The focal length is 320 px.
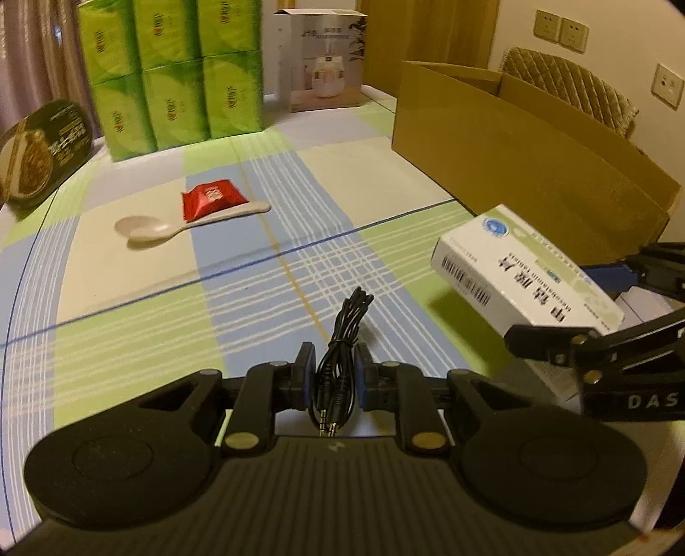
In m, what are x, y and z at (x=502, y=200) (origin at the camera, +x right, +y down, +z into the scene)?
(0.160, -0.071, 0.275)

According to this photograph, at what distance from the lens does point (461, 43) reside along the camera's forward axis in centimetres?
68.2

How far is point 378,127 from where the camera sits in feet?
1.530

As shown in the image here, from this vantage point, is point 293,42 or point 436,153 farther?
point 293,42

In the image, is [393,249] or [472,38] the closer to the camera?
[393,249]

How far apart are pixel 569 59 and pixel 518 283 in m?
0.865

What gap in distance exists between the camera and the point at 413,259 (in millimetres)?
270

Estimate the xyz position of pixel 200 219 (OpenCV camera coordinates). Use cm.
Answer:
(-12.9, -5.1, 28.0)

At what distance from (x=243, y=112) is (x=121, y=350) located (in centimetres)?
35.9

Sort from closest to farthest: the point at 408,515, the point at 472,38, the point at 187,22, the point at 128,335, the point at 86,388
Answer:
the point at 408,515
the point at 86,388
the point at 128,335
the point at 187,22
the point at 472,38

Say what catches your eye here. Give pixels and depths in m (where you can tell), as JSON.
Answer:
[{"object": "white spoon", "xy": [171, 224], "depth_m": 0.280}, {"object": "red snack packet", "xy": [212, 203], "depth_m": 0.283}, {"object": "coiled black audio cable", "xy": [342, 342]}, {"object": "green tissue packs", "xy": [171, 72], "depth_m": 0.321}]

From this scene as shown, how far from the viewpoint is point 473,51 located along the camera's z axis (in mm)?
719

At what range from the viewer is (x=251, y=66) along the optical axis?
1.173ft

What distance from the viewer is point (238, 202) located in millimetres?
297

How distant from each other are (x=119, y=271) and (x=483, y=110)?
0.365 metres

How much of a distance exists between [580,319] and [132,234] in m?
0.346

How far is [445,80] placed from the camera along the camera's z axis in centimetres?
27.6

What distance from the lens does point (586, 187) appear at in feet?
0.609
